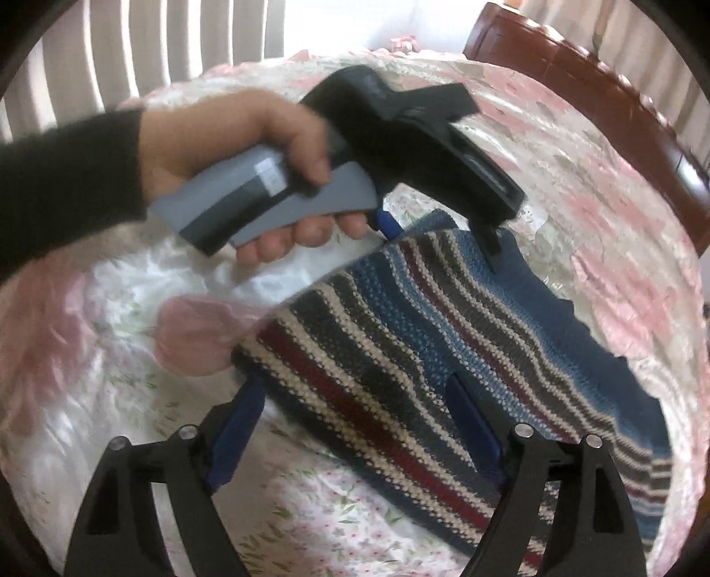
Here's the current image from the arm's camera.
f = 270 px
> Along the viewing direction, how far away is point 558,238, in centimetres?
34.4
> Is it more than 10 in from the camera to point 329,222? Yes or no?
no
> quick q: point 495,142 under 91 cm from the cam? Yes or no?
yes
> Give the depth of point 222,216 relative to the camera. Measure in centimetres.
12.5
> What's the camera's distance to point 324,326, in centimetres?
19.0
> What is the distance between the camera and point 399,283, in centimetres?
22.5
